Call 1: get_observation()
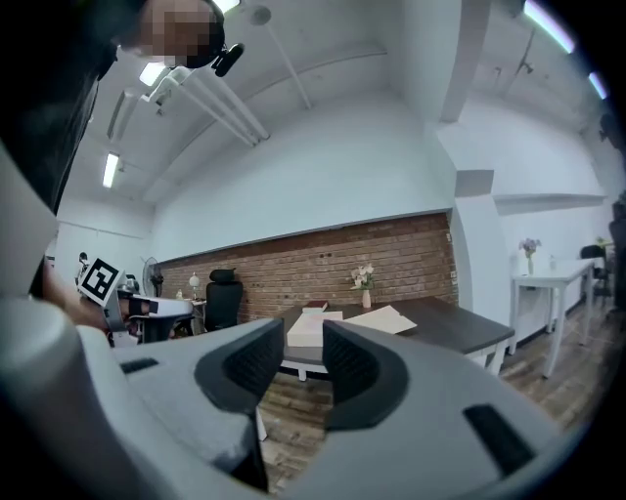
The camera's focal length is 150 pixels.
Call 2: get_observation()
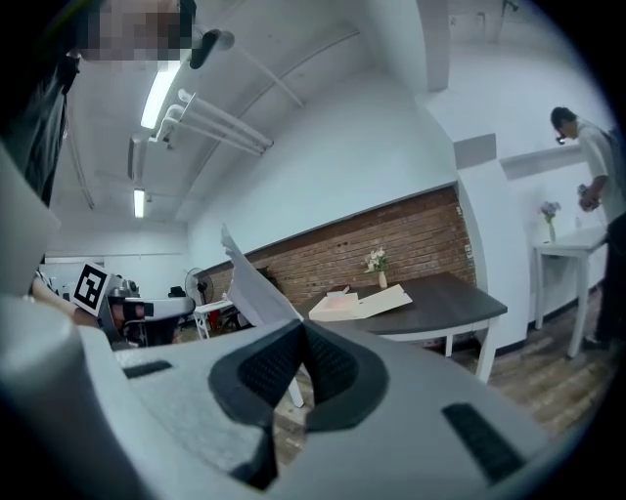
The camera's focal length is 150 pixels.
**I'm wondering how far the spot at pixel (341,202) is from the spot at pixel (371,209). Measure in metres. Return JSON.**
{"estimate_m": 0.29}

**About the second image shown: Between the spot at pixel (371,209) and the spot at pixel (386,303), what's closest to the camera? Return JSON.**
{"estimate": "spot at pixel (386,303)"}

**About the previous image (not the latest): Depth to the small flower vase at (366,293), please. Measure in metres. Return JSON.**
{"estimate_m": 1.04}

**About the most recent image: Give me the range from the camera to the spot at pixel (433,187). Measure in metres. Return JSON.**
{"estimate_m": 0.87}

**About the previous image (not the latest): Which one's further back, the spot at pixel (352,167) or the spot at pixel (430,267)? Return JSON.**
{"estimate": "spot at pixel (352,167)"}

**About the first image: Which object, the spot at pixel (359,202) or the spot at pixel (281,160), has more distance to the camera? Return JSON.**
{"estimate": "spot at pixel (281,160)"}

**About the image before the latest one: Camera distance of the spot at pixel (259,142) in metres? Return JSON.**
{"estimate_m": 1.65}

